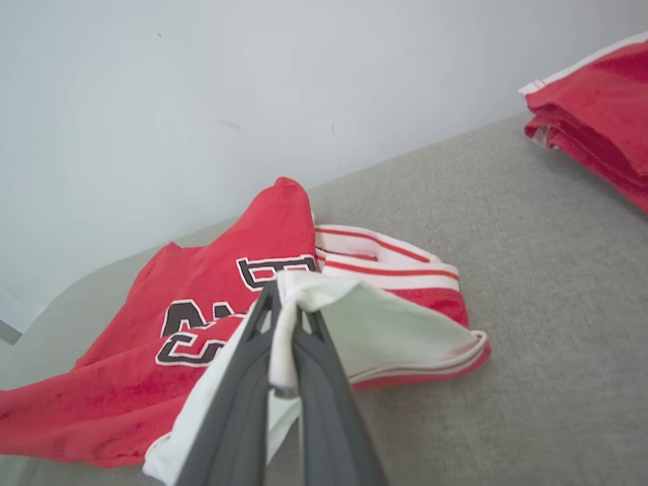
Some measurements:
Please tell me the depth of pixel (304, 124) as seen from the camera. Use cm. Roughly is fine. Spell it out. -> Fifty-four centimetres
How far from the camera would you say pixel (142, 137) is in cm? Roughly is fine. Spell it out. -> Fifty-eight centimetres
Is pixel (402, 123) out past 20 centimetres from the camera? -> Yes
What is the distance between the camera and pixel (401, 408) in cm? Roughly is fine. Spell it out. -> Seventeen centimetres
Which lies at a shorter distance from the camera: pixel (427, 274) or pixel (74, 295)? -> Pixel (427, 274)
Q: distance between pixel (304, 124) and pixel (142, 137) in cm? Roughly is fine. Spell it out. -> Thirty centimetres
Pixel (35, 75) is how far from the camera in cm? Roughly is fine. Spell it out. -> Fifty-one centimetres
